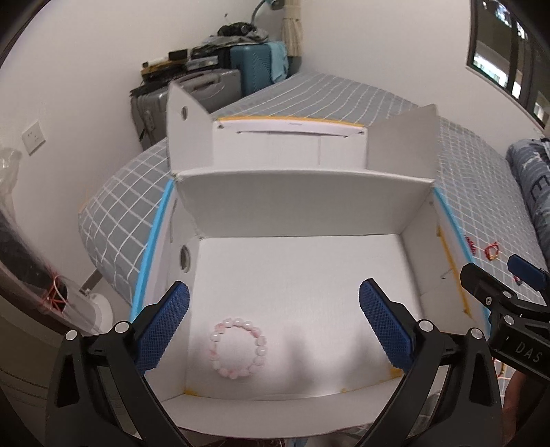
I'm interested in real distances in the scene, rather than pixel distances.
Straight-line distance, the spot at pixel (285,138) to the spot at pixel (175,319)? 408 mm.
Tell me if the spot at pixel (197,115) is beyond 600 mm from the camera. No.
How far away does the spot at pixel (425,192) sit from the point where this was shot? 236 mm.
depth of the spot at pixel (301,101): 766 mm.
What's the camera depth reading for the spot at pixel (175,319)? 91 mm.
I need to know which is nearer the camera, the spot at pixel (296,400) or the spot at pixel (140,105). The spot at pixel (296,400).
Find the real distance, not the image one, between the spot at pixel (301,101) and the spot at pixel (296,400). 928 mm.
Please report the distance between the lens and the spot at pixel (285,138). 419 mm.
